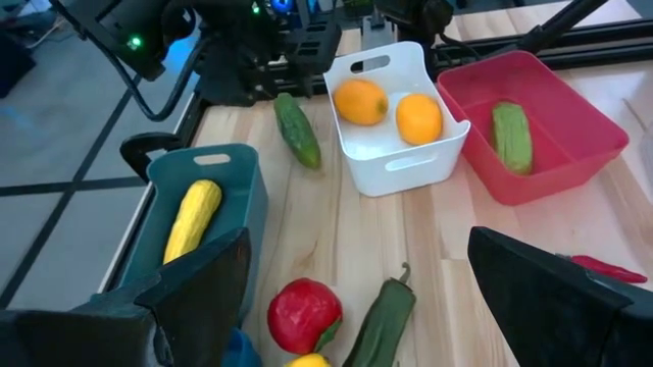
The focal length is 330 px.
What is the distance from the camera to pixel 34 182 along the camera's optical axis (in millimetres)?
1885

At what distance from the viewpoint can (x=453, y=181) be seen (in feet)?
1.328

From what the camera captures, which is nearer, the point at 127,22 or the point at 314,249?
the point at 127,22

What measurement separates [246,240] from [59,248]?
6.332 ft

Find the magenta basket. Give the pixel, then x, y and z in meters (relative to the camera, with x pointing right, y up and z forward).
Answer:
[571, 122], at (0.281, 0.075, 0.380)

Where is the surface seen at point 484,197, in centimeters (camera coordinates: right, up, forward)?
(18.0, -1.2, 38.5)

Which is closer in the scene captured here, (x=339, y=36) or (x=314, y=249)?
(x=339, y=36)

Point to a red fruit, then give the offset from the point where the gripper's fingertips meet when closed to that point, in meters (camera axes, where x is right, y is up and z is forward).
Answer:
[303, 314], offset (-0.033, -0.089, 0.171)

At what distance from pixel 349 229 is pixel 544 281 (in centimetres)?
31.9

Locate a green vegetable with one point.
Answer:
(512, 138)

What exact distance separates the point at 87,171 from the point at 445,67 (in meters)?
2.059

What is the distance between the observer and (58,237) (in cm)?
159.3

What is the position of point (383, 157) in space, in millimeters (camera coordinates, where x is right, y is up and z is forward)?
(56, 31, 347)

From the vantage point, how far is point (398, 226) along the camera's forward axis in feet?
1.252

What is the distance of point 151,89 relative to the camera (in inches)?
90.14

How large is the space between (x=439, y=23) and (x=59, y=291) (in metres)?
1.754

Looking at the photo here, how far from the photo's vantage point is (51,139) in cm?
213.6

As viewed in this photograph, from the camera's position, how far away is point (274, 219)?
417mm

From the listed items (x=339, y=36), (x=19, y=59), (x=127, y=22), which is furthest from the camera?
(x=19, y=59)

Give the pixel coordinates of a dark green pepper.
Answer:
(383,321)

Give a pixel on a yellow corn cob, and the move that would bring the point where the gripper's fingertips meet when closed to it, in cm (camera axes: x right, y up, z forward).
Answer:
(192, 219), offset (-17.5, -2.0, 28.4)

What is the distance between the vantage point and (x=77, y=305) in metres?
1.341

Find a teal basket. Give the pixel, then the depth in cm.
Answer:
(240, 189), 44.2 cm
